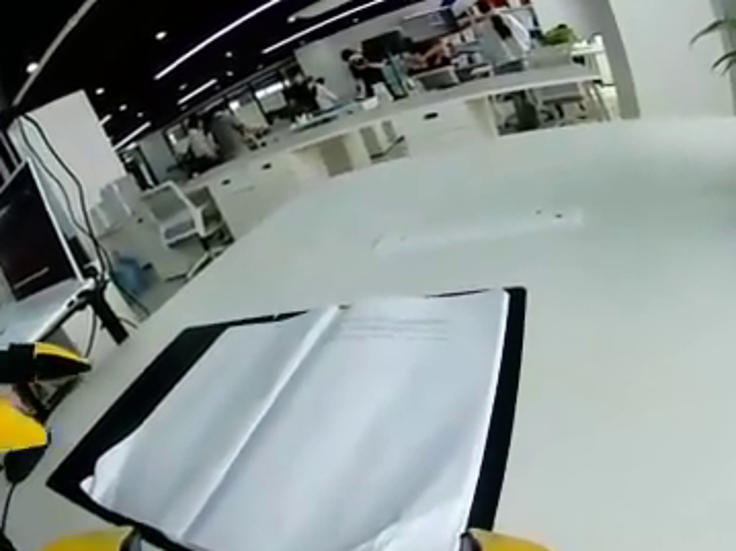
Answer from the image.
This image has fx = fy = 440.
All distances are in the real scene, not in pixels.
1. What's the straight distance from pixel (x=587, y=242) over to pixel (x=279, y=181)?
roughly 100.7 inches
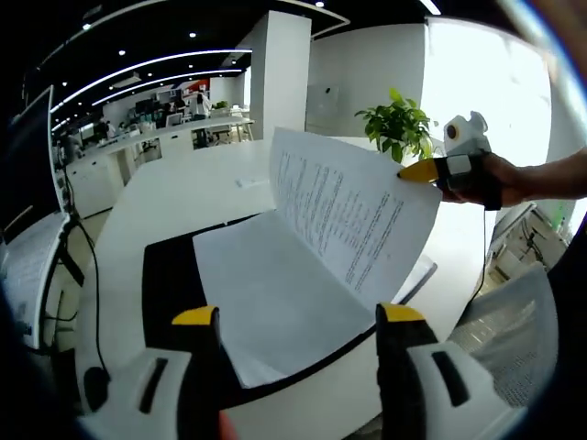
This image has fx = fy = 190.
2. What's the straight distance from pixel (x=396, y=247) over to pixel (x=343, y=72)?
roughly 137.0 inches
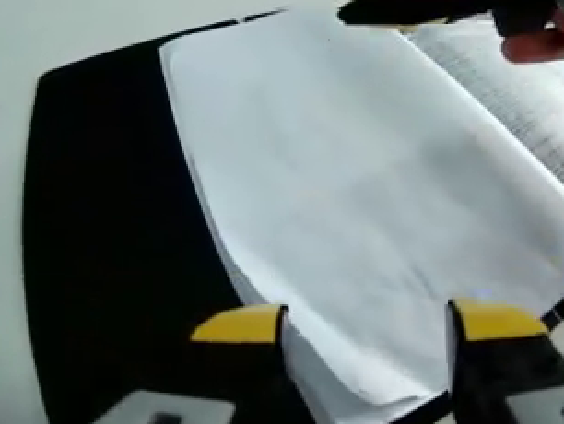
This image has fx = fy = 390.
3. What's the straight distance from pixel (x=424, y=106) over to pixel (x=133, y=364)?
roughly 8.7 inches
